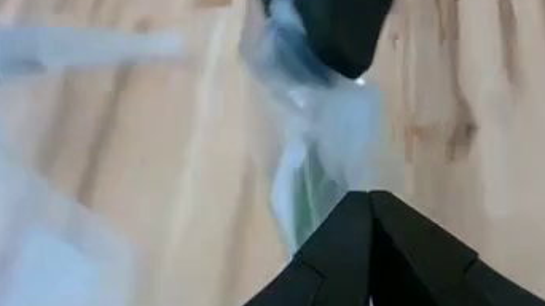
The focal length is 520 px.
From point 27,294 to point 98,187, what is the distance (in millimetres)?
76

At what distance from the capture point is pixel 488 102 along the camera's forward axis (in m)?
0.293

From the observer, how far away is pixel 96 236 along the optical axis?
0.335m

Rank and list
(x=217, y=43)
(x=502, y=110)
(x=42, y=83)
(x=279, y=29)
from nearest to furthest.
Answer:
1. (x=279, y=29)
2. (x=502, y=110)
3. (x=217, y=43)
4. (x=42, y=83)

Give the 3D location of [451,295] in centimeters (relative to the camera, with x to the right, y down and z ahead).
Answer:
(2.2, 1.7, 6.3)

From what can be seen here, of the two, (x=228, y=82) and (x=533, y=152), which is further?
(x=228, y=82)

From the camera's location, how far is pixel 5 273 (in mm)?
343

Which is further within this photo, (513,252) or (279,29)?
(513,252)

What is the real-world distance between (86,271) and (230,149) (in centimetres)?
11.4

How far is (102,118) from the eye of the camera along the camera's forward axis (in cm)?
38.3

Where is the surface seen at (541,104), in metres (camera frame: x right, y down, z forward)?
(0.153, -0.028, 0.282)

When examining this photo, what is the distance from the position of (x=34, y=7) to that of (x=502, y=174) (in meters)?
0.423

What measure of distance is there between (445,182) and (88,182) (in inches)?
9.15

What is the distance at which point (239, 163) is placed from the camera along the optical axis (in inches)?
12.89

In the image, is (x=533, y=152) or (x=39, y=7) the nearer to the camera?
(x=533, y=152)

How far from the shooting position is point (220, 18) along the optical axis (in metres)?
0.395

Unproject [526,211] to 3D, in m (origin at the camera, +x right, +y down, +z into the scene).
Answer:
(0.131, 0.030, 0.258)

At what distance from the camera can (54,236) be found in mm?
345

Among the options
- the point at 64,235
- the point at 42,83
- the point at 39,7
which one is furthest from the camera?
the point at 39,7

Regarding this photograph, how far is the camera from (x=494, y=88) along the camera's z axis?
0.296 metres

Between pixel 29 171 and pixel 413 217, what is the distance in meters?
0.352

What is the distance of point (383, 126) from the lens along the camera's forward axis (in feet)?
1.009

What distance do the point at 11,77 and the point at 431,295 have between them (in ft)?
1.468
